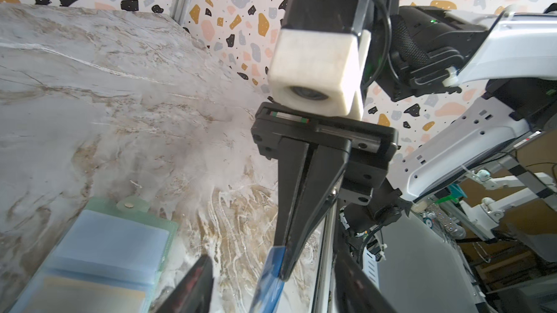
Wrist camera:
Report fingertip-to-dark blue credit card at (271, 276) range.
My estimate: 32 millimeters.
